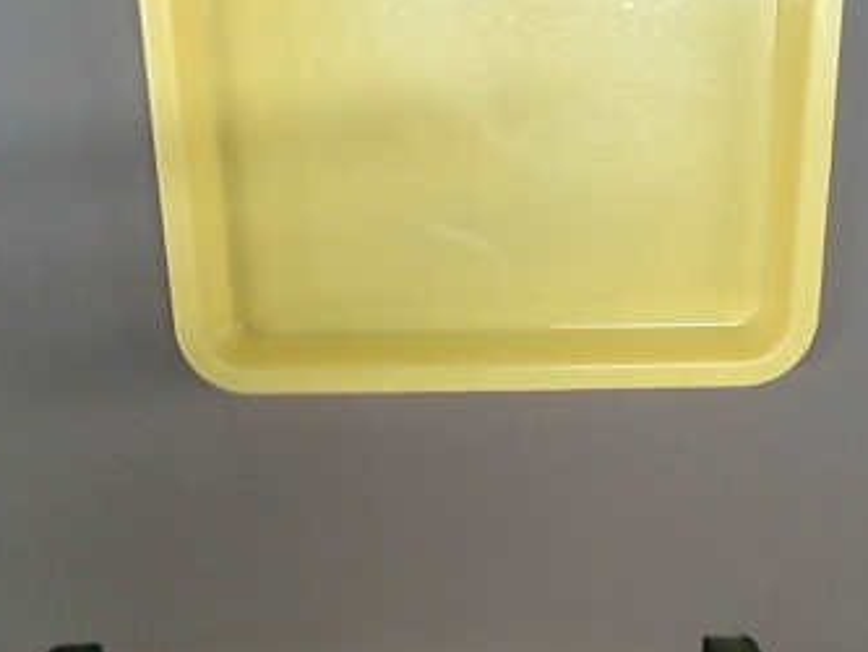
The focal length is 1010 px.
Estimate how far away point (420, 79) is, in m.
0.510
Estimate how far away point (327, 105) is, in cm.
51.5
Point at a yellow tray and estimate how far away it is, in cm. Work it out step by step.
Position in the image: (493, 105)
Edges: (155, 126), (833, 113)
Size in pixels = √((833 − 155)² + (126 − 113)²) = 678 px
Real size ≈ 32.9 cm
Distance = focal length × real size ÷ size in pixels = 1010 × 32.9 ÷ 678 = 49.0 cm
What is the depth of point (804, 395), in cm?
55.2
